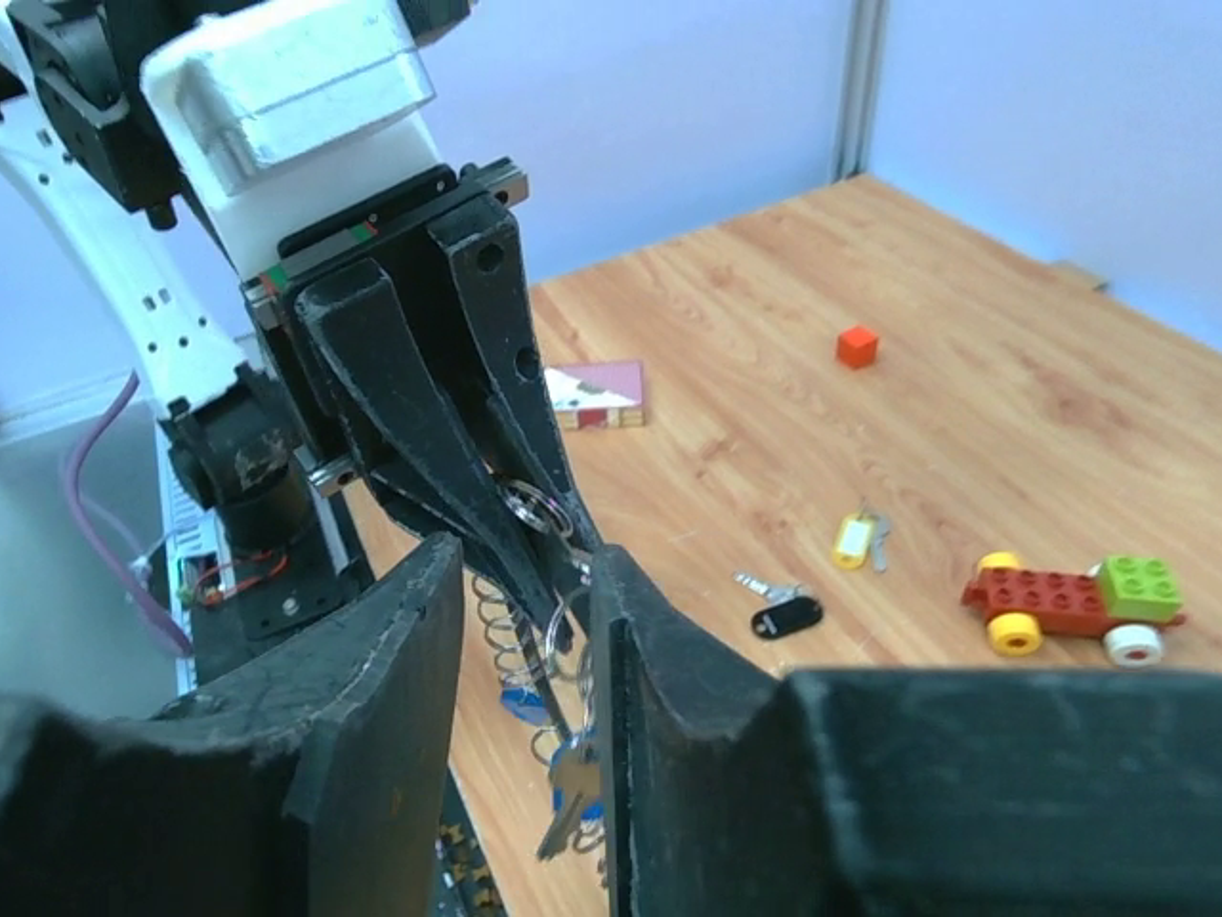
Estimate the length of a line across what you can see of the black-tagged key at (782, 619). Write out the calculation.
Real size ≈ 4.7 cm
Opposite edges: (753, 631), (820, 605)
Size in pixels = √((820 − 753)² + (631 − 605)²) = 72 px
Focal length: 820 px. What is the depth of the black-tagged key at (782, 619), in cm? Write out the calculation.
Distance = focal length × real size / size in pixels = 820 × 4.7 / 72 = 53.5 cm
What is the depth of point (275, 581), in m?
0.59
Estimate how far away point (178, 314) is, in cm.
50.8
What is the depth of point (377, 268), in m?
0.19
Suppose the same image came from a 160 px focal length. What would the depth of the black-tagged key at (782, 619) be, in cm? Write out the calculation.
Distance = focal length × real size / size in pixels = 160 × 4.7 / 72 = 10.4 cm
